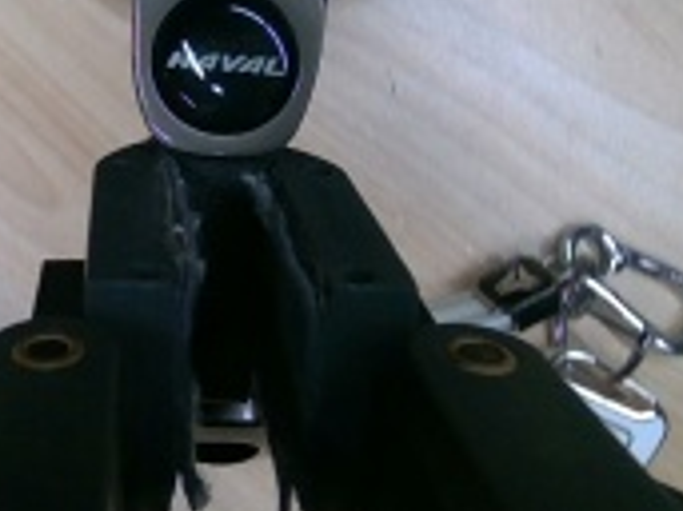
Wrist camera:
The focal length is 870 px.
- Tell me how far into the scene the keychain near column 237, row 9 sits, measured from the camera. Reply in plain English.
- I'd estimate 3.8 inches.
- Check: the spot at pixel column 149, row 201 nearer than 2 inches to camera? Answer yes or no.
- no
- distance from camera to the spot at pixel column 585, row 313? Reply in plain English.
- About 9.9 inches.
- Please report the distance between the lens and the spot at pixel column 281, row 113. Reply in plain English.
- That's 4.0 inches.
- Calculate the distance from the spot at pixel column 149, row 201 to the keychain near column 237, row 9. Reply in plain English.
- It comes to 1.0 inches.
